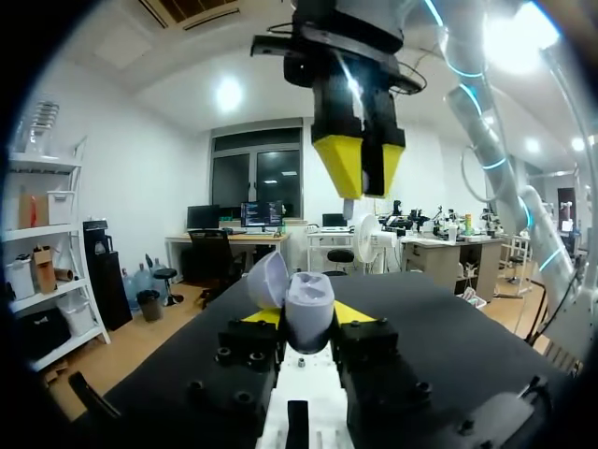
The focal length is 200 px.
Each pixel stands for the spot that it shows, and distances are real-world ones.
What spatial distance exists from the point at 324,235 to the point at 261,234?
798mm

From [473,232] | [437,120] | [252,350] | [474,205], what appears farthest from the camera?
[474,205]

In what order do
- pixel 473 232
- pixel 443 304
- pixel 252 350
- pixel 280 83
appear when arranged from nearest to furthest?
pixel 252 350, pixel 443 304, pixel 473 232, pixel 280 83

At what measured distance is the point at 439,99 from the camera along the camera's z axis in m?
1.757

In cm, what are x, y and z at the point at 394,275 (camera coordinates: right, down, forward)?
(32.1, 17.3, 66.4)

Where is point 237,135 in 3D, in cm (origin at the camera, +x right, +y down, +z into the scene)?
(-123.8, -165.2, 304.7)

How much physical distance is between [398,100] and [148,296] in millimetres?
3736

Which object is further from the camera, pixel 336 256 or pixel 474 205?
pixel 474 205

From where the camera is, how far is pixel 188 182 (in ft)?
8.852

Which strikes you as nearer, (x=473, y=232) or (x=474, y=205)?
(x=473, y=232)

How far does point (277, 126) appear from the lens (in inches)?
113.59

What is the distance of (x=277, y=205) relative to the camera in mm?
2534

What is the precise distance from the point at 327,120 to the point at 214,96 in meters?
2.707

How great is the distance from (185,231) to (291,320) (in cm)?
321.4

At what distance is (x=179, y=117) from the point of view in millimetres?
2131

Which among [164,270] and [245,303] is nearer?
[245,303]

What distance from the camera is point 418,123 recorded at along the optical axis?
2534 mm

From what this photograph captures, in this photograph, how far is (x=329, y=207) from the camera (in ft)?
9.690

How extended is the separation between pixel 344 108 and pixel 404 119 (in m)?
3.296

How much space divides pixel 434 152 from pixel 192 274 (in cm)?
433.5

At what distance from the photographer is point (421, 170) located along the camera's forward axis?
2.643 meters

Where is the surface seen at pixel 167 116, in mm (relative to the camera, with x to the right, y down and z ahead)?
(-2059, -1648, 1987)

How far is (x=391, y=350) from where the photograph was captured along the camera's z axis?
0.070m
